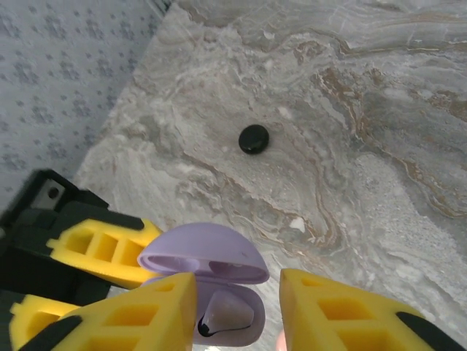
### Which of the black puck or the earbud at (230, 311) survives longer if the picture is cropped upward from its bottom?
the black puck

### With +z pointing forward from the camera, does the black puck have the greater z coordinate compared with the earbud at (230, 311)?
yes

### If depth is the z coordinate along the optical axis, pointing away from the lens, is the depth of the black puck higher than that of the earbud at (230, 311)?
yes

